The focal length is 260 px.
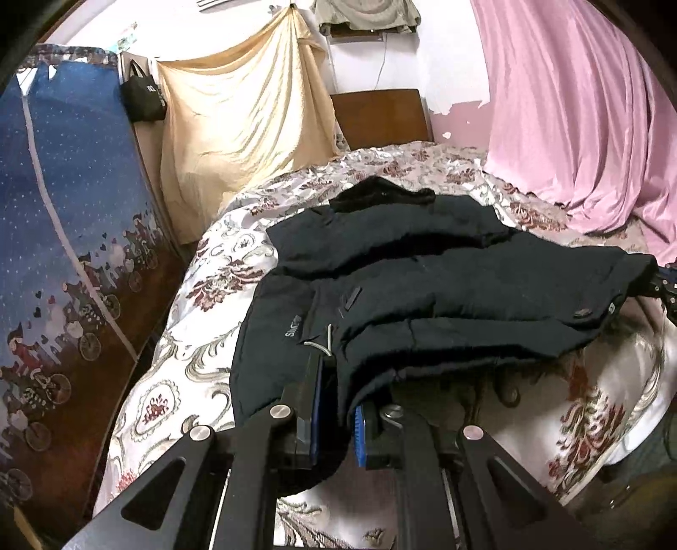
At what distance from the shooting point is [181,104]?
1114mm

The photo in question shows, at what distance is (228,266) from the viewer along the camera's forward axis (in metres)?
0.504

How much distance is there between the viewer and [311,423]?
2.90 inches

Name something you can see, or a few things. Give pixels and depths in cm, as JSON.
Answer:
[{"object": "floral bedspread", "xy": [178, 330], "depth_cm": 34.3}]

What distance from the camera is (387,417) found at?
7.7 centimetres

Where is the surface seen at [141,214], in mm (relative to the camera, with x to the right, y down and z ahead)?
(-870, -365, 899)

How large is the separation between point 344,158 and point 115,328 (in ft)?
5.230

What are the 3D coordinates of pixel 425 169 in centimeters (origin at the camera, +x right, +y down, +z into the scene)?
(40.2, -55.7, 101.2)

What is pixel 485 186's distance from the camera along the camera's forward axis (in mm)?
682

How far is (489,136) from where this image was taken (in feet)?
3.674

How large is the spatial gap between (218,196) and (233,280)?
106.5 centimetres

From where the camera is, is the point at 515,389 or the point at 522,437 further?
the point at 515,389

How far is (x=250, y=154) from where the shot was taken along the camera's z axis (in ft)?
4.150

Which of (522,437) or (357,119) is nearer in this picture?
(522,437)

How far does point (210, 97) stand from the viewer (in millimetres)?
1193

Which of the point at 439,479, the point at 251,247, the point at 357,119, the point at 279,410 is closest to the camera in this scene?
the point at 439,479

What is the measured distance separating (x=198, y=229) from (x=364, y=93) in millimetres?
1525

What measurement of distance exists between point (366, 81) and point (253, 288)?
1.994m
